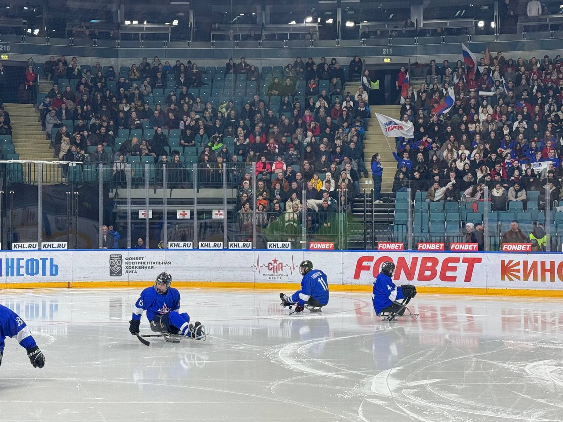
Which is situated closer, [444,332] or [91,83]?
[444,332]

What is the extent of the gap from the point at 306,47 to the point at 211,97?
408 centimetres

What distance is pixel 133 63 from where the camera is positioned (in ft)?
89.6

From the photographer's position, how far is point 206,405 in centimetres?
692

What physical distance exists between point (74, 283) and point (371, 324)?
10507mm

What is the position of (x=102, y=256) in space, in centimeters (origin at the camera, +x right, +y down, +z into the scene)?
(-499, 127, 2058)

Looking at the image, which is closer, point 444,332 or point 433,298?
point 444,332

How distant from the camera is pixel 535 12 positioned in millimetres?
27031

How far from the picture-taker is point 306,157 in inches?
893

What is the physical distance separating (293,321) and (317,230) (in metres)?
6.59

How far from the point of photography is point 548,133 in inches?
878

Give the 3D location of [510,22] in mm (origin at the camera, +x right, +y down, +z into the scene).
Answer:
(8450, -6957, 27234)

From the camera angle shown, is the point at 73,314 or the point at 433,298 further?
the point at 433,298

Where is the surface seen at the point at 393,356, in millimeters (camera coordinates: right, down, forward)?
(1470, 1901, 9648)

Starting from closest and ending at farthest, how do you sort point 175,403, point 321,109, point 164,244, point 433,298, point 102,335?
point 175,403 → point 102,335 → point 433,298 → point 164,244 → point 321,109

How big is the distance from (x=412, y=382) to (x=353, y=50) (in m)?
21.1

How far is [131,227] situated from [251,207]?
11.3 feet

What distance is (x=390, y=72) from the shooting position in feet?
88.9

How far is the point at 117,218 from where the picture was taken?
20.4 meters

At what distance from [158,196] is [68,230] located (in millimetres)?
2638

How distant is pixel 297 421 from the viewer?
6.39 meters

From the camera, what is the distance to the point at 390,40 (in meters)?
27.6

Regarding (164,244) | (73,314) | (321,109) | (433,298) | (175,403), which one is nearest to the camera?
(175,403)
